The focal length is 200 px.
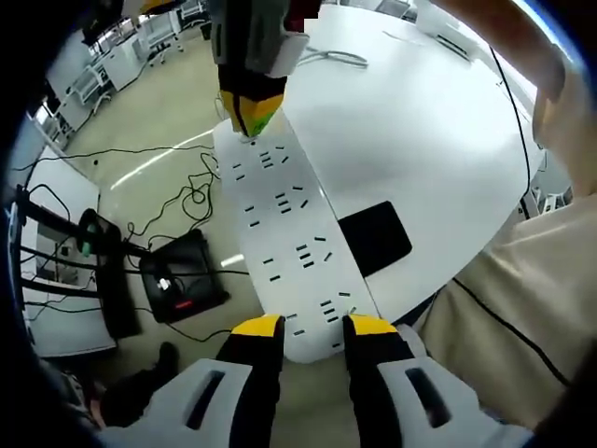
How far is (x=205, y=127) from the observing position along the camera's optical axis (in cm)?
104.9

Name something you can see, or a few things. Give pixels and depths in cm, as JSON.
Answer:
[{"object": "table", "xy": [410, 121], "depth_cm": 20.6}, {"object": "power strip", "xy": [284, 234], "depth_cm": 13.7}, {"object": "black box", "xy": [181, 275], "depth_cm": 73.4}]

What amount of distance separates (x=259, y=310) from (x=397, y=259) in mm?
808

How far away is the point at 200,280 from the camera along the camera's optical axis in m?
0.750

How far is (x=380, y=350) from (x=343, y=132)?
0.624 feet

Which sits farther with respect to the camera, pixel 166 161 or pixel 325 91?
pixel 166 161

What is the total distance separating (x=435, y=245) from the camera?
0.519 feet

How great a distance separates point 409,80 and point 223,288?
3.188ft

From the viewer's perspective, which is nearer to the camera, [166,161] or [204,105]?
[166,161]

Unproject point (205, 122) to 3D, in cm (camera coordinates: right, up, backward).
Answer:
(-71.4, 69.1, -106.3)

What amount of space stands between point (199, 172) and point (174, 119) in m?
0.672

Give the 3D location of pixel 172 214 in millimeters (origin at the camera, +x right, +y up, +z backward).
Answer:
(-747, 55, -864)

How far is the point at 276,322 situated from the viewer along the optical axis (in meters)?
0.091

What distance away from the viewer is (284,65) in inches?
3.32

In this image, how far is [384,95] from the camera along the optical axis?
0.713ft

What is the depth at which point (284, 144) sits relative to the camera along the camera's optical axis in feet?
0.514

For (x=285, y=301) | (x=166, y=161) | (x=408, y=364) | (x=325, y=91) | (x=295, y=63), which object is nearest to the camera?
(x=408, y=364)

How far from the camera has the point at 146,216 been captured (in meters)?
0.845
